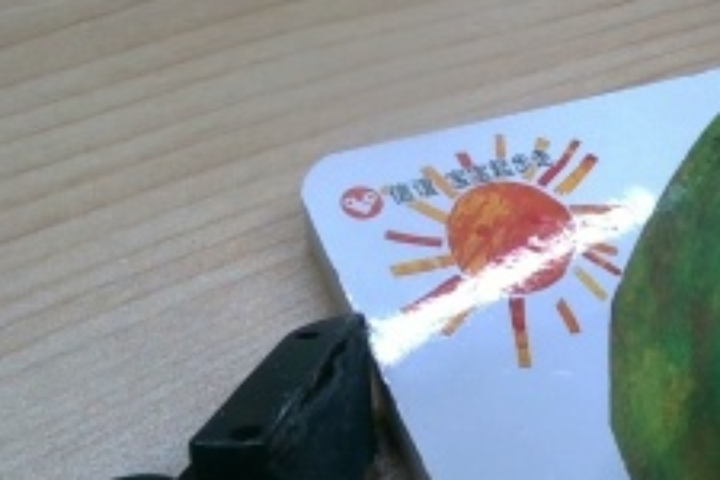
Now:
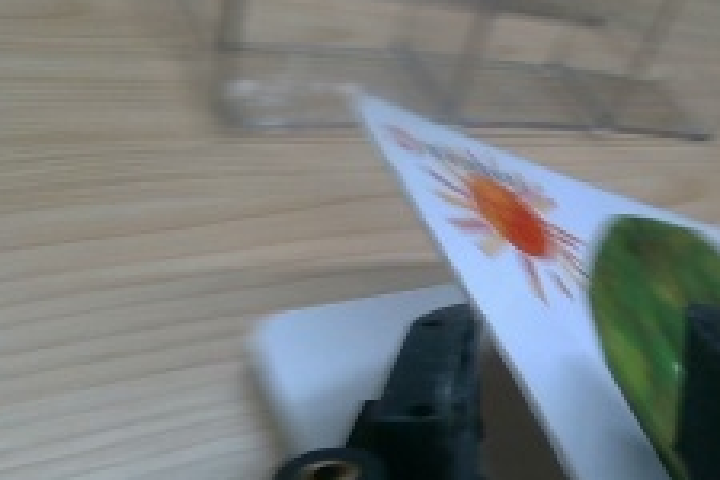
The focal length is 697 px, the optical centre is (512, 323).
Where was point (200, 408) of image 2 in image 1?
[62, 281]
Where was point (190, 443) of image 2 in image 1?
[54, 329]
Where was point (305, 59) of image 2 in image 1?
out of view
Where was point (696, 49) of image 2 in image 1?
out of view
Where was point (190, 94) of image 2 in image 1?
out of view
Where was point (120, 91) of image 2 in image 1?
out of view
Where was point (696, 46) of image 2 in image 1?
out of view
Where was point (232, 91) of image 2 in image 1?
out of view
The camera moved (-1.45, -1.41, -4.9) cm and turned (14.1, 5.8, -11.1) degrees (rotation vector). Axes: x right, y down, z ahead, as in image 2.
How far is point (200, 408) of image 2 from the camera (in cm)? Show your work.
In image 1: (62, 281)
Lens distortion: small
Without the rotation = (62, 281) rotated by (-14.1, -5.8, 11.1) degrees = (-44, 356)
Parallax in x = -44 - 200 = -244 px
Pixels from centre = -44 - 512 = -556 px
Depth = (focal length · move right - pixels from centre · move ahead) / parallax = (697 · (-1.45) - (-556) · (-4.9)) / (-244) = (-1010.65 - 2724.4) / (-244) = -3735.05 / (-244) = 15.3 cm
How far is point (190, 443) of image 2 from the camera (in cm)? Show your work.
In image 1: (54, 329)
Lens distortion: small
Without the rotation = (54, 329) rotated by (-14.1, -5.8, 11.1) degrees = (-73, 405)
Parallax in x = -73 - 190 = -263 px
Pixels from centre = -73 - 512 = -585 px
Depth = (focal length · move right - pixels from centre · move ahead) / parallax = (697 · (-1.45) - (-585) · (-4.9)) / (-263) = (-1010.65 - 2866.5) / (-263) = -3877.15 / (-263) = 14.7 cm
